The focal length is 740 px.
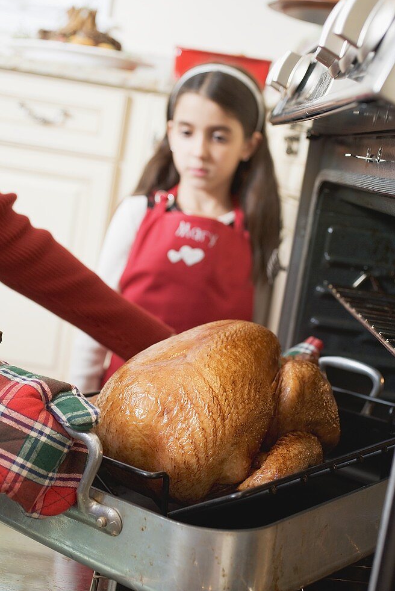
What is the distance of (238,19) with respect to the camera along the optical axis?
294 cm

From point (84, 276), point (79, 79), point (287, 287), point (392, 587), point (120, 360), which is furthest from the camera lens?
point (79, 79)

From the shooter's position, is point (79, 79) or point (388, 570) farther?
point (79, 79)

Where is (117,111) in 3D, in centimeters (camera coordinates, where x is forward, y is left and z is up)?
(220, 24, 55)

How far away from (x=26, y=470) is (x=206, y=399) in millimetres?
186

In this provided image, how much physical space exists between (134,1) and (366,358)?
2.19 meters

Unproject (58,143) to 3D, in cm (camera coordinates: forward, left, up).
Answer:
(220, 42, 45)

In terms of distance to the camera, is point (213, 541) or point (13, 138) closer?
point (213, 541)

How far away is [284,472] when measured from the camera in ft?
2.35

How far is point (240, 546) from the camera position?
56cm

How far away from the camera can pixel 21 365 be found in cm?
229

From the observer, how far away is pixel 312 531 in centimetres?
62

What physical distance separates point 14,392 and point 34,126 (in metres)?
1.72

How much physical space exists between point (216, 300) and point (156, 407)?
105 cm

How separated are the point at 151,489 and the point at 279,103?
0.52m

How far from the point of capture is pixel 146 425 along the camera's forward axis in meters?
0.70

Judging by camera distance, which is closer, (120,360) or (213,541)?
(213,541)

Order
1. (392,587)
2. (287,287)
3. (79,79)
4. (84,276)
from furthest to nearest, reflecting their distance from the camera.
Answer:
(79,79), (287,287), (84,276), (392,587)

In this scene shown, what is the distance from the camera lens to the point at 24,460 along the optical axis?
59 centimetres

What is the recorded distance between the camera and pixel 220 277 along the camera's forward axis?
1747 mm

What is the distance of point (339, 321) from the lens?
1.26 meters

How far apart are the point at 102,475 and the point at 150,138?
1606 mm

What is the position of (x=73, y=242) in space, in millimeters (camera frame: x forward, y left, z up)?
(2269, 381, 162)
